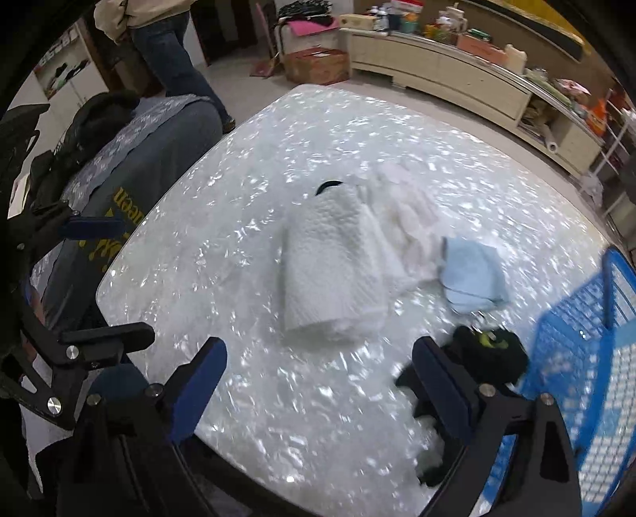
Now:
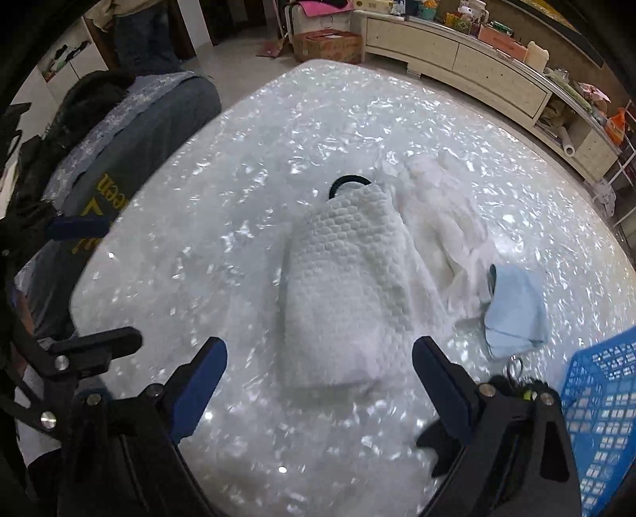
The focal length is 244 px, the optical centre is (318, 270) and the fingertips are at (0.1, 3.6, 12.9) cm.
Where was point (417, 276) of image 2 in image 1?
[381, 248]
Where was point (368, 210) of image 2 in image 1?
[340, 201]
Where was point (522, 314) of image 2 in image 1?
[480, 278]
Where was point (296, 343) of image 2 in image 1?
[294, 302]
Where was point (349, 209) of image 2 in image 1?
[328, 202]
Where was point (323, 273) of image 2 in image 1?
[311, 246]
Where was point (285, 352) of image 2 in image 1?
[285, 309]
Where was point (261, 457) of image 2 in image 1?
[266, 402]
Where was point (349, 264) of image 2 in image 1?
[329, 240]
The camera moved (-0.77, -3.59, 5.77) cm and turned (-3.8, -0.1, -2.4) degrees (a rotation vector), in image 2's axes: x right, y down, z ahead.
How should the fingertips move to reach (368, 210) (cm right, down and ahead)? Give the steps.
Match in image 1: (340, 201)
Lens distortion: small
Corrected for the turn = (340, 201) rotated by (3.8, 0.1, 2.4) degrees = (344, 184)
Disparity in y = 184 - 210 = -26 px
Pixels from centre = 184 - 270 = -86 px
Depth = (focal length × move down - pixels from centre × move ahead) / disparity = (244 × (-3.59) - (-86) × 5.77) / (-26) = (-875.96 - (-496.22)) / (-26) = -379.74 / (-26) = 14.6 cm
Right of the camera ≈ 3.1 cm
Down from the camera ≈ -3.7 cm
From the fingertips = (right, down, depth) - fingertips = (3.1, -3.7, 14.6) - (0.1, 3.6, 12.9) = (3.0, -7.3, 1.7) cm
Between the fingers? no
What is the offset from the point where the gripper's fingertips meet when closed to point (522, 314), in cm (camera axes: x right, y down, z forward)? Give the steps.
Match in image 1: (480, 278)
Lens distortion: too large to triangulate
Depth by eye ≈ 14.7 cm
Right of the camera ≈ 16.9 cm
Down from the camera ≈ 3.6 cm
From the fingertips = (right, down, depth) - fingertips = (16.9, 3.6, 14.7) - (0.1, 3.6, 12.9) = (16.8, 0.0, 1.8) cm
Between the fingers? no
